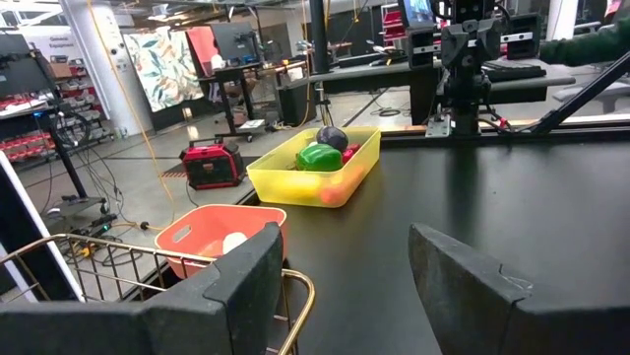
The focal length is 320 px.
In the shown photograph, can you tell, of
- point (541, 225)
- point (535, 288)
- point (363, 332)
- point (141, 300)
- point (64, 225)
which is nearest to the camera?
point (535, 288)

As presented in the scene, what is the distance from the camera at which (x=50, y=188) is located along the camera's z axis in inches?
126.78

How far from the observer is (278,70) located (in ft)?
15.967

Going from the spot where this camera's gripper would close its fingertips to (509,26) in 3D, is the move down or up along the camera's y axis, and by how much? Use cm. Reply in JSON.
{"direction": "up", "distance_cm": 25.1}

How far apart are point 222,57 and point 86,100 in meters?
2.882

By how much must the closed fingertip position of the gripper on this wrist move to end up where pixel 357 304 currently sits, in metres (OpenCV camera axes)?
(0.031, 0.108, 0.217)

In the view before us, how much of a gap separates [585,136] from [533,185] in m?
0.244

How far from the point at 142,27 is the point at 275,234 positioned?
21.331 ft

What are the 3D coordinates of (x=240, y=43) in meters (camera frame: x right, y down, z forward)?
(-0.968, -1.712, 3.986)

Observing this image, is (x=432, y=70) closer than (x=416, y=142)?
No

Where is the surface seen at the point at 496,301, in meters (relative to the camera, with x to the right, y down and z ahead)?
(0.034, 0.023, 0.061)

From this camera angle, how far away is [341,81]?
3.606ft

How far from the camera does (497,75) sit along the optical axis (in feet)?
3.074

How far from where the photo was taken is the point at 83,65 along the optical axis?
505.2cm

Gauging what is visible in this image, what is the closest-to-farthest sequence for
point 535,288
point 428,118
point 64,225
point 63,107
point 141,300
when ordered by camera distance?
point 535,288
point 141,300
point 428,118
point 63,107
point 64,225

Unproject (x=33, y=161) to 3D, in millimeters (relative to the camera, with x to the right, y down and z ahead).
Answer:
(-3182, -215, 3533)

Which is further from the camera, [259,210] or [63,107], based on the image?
[63,107]

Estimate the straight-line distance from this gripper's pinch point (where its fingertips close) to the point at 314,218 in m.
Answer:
0.393

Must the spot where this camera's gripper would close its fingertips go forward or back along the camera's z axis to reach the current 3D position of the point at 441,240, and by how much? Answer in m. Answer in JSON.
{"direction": "back", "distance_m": 0.021}

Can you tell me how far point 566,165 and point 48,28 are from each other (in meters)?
6.499

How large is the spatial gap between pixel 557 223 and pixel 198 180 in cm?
297.9

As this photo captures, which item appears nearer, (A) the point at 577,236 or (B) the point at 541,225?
(A) the point at 577,236

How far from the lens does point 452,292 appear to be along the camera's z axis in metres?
0.077

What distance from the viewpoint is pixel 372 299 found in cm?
33.0

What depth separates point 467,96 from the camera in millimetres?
655

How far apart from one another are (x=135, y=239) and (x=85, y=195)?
107.9 centimetres

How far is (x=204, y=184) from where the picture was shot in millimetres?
3017
